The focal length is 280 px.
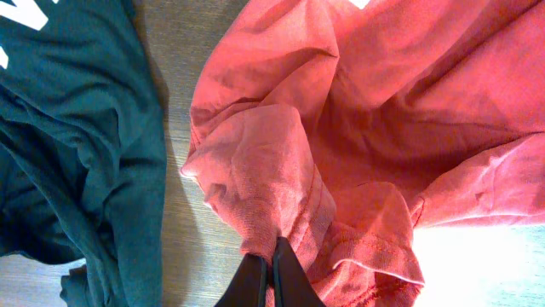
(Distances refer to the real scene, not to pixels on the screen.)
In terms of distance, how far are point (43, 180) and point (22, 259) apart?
15.8 cm

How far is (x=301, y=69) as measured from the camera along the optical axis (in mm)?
222

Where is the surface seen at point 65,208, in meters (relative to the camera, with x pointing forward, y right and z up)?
(0.233, -0.176, -0.046)

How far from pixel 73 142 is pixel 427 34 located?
313 millimetres

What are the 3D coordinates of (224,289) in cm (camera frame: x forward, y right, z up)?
(31.2, -5.5, -15.3)

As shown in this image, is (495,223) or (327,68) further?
(495,223)

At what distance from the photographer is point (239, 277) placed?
66mm

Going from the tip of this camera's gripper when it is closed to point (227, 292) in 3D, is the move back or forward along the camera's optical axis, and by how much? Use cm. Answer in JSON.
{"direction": "back", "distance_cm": 3.5}

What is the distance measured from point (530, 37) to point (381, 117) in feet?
0.420

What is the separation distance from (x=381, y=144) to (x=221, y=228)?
7.14 inches

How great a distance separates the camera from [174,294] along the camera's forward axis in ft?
1.040

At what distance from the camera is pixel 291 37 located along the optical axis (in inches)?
8.50

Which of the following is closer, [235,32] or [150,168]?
[235,32]

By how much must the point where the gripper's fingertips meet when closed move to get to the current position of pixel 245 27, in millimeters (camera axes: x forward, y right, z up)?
(112, -20, 129)

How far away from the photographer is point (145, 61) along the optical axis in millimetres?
248

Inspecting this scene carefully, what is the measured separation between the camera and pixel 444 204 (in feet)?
0.744

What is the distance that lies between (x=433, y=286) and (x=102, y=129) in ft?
1.210

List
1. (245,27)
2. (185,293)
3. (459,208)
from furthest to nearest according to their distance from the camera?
(185,293), (459,208), (245,27)

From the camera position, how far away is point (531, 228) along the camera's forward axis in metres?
0.274

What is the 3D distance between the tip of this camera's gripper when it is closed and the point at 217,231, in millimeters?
212

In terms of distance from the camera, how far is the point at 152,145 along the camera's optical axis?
264 mm

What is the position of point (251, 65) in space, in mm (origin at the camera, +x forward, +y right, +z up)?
(223, -17, 71)

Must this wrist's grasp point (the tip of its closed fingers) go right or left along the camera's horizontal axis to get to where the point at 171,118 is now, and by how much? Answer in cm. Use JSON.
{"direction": "left", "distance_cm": 9.7}

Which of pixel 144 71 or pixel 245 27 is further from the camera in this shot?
pixel 144 71

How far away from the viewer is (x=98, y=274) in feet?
0.804

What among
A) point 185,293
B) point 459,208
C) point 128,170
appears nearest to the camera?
point 459,208

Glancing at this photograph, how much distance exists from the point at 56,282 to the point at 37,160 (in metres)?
0.171
